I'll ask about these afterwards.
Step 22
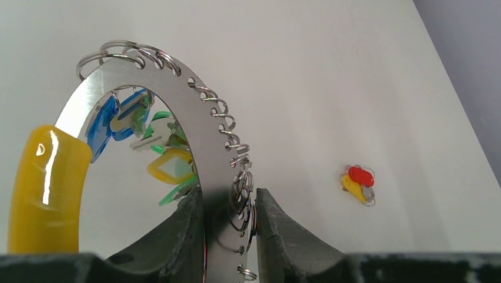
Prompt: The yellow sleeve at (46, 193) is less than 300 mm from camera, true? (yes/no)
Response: yes

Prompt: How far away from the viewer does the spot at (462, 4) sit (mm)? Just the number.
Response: 715

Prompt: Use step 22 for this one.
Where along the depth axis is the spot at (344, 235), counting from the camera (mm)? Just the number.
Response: 410

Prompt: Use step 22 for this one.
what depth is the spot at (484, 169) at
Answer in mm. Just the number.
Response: 615

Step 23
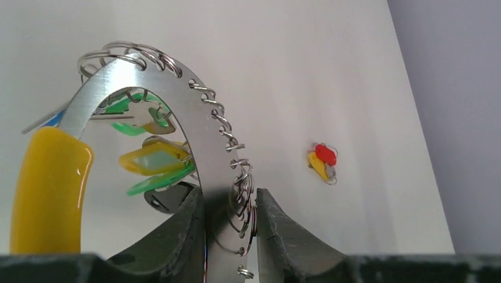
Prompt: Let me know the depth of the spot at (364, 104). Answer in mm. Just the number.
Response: 580

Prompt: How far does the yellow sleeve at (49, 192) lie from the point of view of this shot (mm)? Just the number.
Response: 122

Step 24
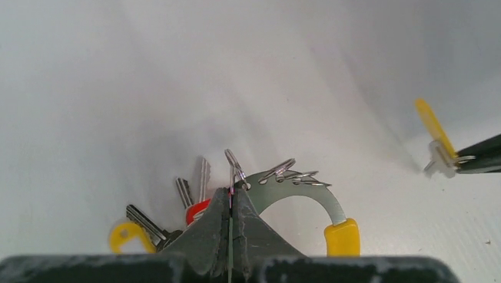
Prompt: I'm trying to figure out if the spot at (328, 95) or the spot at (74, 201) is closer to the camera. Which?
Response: spot at (74, 201)

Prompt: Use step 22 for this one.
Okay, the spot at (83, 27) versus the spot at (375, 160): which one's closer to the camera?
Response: spot at (83, 27)

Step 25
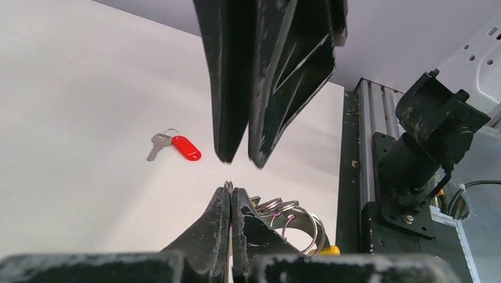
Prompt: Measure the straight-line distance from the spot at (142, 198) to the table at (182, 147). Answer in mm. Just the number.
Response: 96

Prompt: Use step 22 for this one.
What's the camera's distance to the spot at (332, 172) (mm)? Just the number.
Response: 444

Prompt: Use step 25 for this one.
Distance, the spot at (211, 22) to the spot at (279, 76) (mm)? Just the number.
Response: 42

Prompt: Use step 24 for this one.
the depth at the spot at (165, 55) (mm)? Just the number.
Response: 235

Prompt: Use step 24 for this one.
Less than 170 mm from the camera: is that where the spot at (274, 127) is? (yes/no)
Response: no

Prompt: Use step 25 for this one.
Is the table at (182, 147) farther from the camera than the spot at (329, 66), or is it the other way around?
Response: table at (182, 147)

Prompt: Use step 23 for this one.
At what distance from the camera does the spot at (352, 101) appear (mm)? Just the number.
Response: 558

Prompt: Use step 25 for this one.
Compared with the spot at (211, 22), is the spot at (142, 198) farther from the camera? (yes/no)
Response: yes

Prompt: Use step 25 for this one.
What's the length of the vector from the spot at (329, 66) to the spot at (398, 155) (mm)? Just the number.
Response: 298

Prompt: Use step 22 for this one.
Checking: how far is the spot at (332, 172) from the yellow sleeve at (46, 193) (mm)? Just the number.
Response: 368

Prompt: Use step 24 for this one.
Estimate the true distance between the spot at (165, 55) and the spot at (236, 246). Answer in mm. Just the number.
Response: 184

